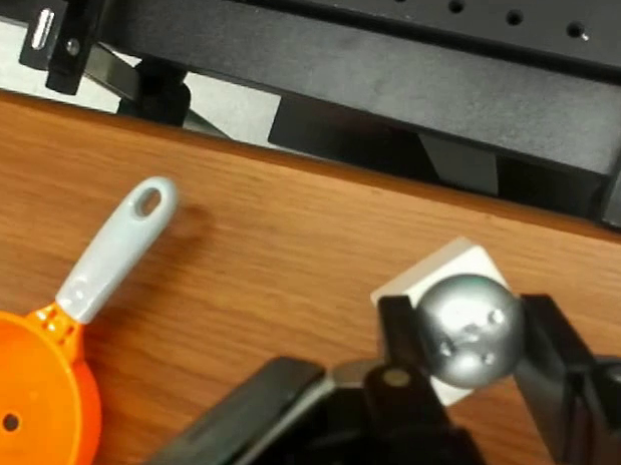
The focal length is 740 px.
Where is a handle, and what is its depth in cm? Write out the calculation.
Location: (127, 235)
Opposite edges: (66, 312), (170, 180)
Size in pixels = sqrt((170 - 66)^2 + (312 - 180)^2) = 168 px
Real size ≈ 6.5 cm
Depth = focal length * real size / size in pixels = 740 * 6.5 / 168 = 28.6 cm
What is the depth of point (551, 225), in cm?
27.1
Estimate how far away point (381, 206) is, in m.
0.285
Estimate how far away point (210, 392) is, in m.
0.296
